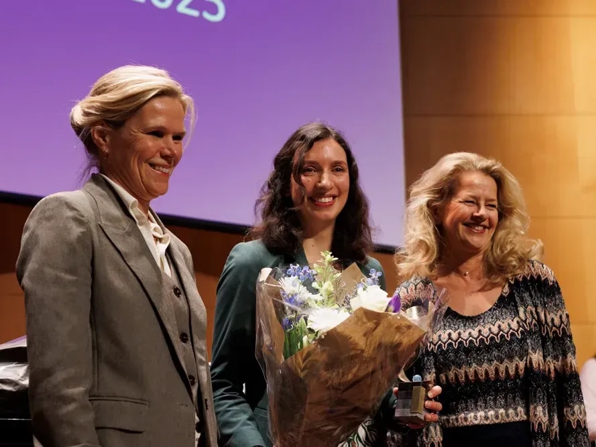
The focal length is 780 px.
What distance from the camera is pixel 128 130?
5.18 ft

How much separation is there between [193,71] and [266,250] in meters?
1.89

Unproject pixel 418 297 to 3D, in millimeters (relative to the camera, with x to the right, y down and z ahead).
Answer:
(272, 167, 1766)

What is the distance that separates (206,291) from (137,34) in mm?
1476

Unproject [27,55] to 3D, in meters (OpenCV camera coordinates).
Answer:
(-1.15, -0.72, 3.33)

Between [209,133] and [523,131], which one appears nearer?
[209,133]

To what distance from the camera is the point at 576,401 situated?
2.33m

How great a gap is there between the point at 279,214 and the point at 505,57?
11.3 feet

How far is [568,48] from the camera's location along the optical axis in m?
5.22

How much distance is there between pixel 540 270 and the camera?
2.53 m

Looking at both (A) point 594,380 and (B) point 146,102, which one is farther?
(A) point 594,380

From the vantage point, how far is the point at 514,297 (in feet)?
8.07

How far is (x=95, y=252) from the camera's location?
144cm

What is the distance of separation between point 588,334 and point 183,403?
427cm

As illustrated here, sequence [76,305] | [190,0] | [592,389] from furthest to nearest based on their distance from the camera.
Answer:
[592,389]
[190,0]
[76,305]

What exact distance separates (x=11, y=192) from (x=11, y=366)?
6.30 feet

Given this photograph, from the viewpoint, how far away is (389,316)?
1.43 meters

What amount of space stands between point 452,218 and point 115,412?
4.97ft

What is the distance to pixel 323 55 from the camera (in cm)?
435

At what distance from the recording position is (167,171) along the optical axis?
1.65 meters

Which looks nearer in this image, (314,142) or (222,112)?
(314,142)

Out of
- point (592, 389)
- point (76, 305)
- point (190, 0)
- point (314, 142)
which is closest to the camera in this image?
point (76, 305)

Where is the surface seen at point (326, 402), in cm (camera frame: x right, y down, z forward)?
(5, 33, 145)
